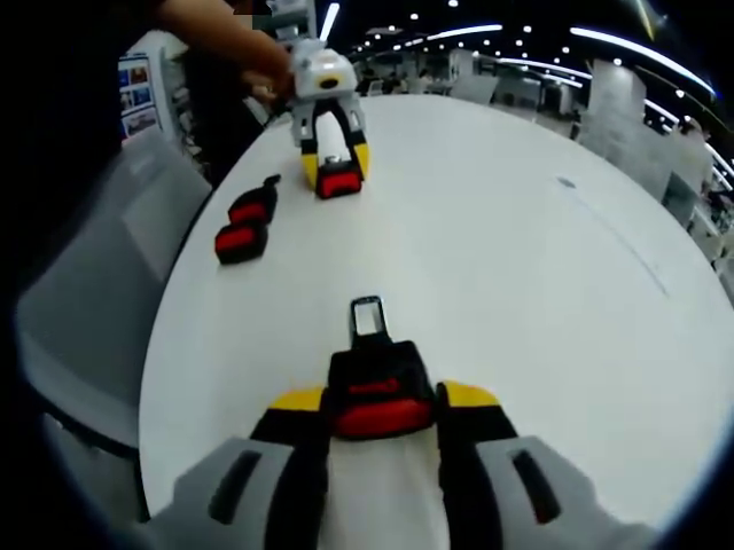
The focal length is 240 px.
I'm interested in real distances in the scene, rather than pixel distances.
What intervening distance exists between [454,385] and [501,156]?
1.527ft

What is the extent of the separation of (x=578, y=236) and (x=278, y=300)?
0.332 m

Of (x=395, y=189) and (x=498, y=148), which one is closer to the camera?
(x=395, y=189)

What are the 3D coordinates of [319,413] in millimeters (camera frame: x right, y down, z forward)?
(-22, 51, 81)

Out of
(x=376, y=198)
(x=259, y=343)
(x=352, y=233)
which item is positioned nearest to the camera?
(x=259, y=343)

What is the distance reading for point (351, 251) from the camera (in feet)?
0.695

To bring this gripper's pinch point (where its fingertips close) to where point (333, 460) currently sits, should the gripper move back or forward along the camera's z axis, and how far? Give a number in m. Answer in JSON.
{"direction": "back", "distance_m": 0.023}

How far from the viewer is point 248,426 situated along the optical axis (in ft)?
0.370

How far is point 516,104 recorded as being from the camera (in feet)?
12.245

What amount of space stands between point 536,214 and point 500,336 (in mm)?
191

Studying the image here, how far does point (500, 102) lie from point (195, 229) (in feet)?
20.717

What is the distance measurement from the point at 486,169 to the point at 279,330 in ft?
1.230

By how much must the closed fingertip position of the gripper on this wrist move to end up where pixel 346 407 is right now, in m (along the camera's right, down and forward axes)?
(-0.017, -0.005, -0.028)

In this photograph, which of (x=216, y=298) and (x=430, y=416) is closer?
(x=430, y=416)

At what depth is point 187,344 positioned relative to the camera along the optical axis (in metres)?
0.152

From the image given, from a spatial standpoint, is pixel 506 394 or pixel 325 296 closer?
pixel 506 394

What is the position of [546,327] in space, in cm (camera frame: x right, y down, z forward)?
(12.6, 3.5, 14.5)

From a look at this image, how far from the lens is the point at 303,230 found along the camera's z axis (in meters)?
0.240

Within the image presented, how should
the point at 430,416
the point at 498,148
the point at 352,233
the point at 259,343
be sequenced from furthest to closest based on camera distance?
the point at 498,148
the point at 352,233
the point at 259,343
the point at 430,416

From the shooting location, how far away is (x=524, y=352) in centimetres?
13.5

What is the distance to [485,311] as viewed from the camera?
0.526ft

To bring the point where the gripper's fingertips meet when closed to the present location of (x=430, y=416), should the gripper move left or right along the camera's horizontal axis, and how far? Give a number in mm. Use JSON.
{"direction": "right", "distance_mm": 21}

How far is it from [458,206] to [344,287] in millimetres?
163

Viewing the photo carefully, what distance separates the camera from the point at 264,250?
0.215 meters

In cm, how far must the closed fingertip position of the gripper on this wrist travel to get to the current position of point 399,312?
5.8

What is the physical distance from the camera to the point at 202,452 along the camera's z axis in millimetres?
95

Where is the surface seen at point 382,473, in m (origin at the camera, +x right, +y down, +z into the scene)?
(0.003, 0.101, 0.096)
